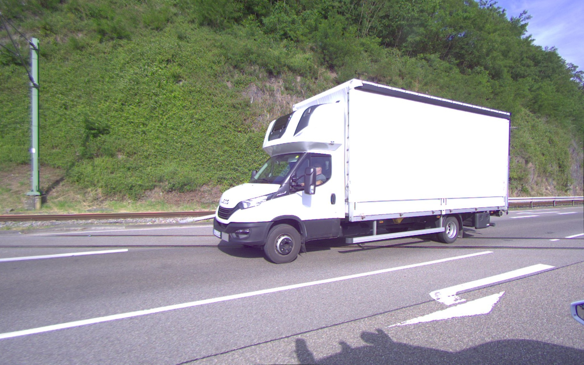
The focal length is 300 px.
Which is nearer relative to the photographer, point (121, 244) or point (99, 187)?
point (121, 244)

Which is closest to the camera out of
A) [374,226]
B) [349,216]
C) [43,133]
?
[349,216]

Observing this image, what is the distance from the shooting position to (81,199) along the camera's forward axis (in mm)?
15397

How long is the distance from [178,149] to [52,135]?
727 cm

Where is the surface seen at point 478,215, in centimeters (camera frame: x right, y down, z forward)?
(570, 91, 925)

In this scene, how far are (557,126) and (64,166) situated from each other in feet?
213

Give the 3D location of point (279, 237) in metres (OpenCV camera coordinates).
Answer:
(-0.29, 1.03, 6.04)

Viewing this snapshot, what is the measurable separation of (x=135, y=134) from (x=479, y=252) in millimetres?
20295

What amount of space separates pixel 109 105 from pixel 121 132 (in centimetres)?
326

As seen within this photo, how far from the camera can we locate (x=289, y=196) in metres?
5.96

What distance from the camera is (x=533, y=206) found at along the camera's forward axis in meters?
20.3

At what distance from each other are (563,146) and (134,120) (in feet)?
184

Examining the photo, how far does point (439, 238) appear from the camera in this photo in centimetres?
861

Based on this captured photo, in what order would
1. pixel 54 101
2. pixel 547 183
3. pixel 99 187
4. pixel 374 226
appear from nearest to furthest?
pixel 374 226 < pixel 99 187 < pixel 54 101 < pixel 547 183

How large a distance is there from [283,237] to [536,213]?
1650cm

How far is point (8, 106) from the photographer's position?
64.6ft

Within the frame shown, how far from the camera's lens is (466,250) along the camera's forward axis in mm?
7231

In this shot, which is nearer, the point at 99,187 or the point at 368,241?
the point at 368,241

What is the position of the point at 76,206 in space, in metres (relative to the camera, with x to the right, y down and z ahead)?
(-10.83, 1.03, 14.87)

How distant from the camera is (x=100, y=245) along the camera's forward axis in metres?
7.23

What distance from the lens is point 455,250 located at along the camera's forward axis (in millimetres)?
7255

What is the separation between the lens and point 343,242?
8.02 m

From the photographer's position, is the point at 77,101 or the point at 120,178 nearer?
the point at 120,178
